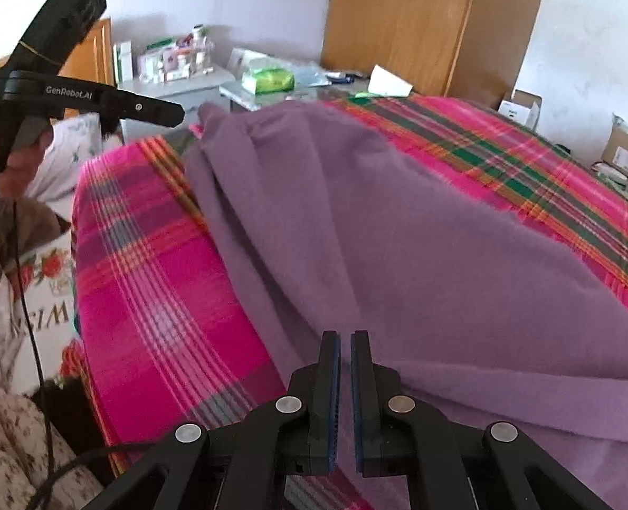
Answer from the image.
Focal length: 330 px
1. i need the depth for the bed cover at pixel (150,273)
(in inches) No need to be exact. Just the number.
8
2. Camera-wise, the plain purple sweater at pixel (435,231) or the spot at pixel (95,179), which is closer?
plain purple sweater at pixel (435,231)
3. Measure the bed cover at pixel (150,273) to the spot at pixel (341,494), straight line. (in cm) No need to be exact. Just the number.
17
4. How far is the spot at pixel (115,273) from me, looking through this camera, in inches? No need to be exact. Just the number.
8
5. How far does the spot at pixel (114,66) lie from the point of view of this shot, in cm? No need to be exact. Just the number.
91
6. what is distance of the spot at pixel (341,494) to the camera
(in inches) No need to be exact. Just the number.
5
